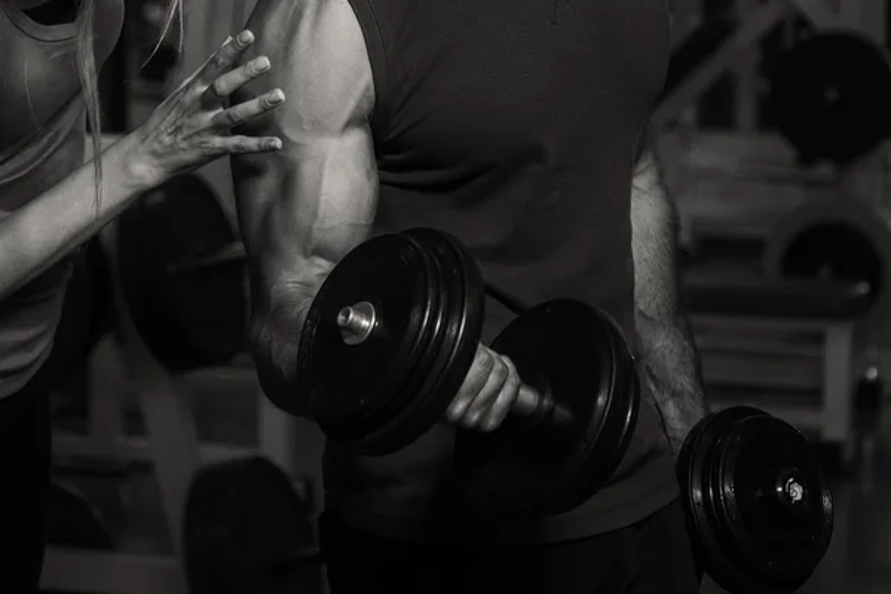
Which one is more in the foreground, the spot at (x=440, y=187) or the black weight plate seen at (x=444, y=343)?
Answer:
the black weight plate seen at (x=444, y=343)
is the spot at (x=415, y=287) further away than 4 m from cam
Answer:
no
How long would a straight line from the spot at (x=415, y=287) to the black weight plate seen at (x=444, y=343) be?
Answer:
about 0.07 m
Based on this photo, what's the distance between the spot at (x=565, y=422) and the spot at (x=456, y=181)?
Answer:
about 0.34 m
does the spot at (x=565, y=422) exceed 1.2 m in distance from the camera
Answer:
yes
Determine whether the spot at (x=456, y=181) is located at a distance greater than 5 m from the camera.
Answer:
no
